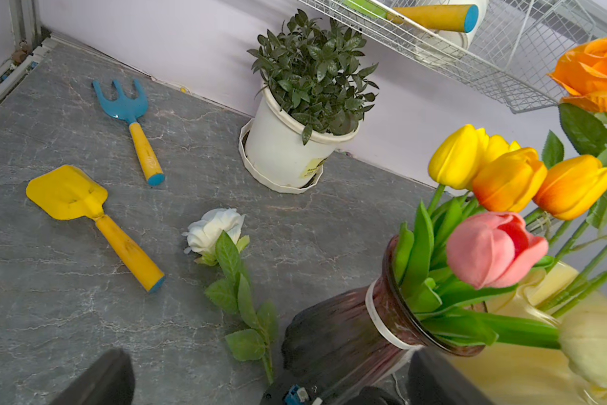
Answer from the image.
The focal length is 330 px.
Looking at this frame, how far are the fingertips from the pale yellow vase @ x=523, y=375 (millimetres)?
335
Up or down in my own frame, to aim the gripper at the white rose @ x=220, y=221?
down
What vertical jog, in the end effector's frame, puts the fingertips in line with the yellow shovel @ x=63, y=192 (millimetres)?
down: 104
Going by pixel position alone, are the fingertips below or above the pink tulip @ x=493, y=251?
below
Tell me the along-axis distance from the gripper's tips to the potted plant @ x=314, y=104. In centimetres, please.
39.2
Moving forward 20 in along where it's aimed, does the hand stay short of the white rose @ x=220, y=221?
no
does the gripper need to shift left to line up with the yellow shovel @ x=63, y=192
yes
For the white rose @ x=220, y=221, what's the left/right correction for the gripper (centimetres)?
left: 5.5
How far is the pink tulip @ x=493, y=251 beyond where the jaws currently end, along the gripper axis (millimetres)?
70
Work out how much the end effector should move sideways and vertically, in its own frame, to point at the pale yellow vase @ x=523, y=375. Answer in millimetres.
right: 236 and down: 198
